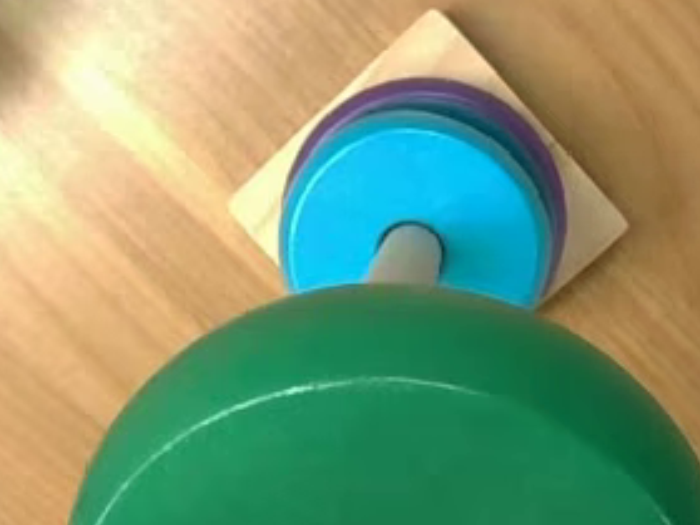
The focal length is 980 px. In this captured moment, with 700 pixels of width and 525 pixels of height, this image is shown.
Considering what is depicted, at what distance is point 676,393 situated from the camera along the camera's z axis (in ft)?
0.990

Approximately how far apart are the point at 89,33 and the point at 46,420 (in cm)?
12.7

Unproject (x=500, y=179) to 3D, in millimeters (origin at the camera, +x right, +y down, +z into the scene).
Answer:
(34, -19, 219)

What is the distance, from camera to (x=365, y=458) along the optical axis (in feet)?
0.243

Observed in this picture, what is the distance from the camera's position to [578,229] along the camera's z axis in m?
0.275

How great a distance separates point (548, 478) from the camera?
7.4 centimetres

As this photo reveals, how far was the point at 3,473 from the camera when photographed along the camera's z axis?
0.332 m

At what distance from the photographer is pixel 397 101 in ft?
0.809

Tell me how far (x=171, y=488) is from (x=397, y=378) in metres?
0.020

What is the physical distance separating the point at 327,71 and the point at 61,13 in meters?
0.083

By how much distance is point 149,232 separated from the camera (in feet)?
1.019

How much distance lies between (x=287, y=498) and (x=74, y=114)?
25.2cm

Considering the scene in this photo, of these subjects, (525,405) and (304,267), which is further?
(304,267)

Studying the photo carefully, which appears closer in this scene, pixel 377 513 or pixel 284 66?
pixel 377 513

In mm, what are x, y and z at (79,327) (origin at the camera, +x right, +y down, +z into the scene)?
(-87, 21, 319)

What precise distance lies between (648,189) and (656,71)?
35 mm

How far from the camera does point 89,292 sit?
316 millimetres

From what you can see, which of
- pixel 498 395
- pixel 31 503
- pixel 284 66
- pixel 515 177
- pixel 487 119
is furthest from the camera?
pixel 31 503

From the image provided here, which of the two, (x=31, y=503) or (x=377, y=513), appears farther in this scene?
(x=31, y=503)

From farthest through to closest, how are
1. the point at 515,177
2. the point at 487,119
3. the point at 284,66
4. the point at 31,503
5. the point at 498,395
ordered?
the point at 31,503 → the point at 284,66 → the point at 487,119 → the point at 515,177 → the point at 498,395

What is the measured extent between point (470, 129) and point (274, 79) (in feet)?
0.298

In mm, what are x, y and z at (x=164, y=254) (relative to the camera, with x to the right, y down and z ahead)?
(-58, -2, 311)

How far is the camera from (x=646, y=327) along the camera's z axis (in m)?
0.299
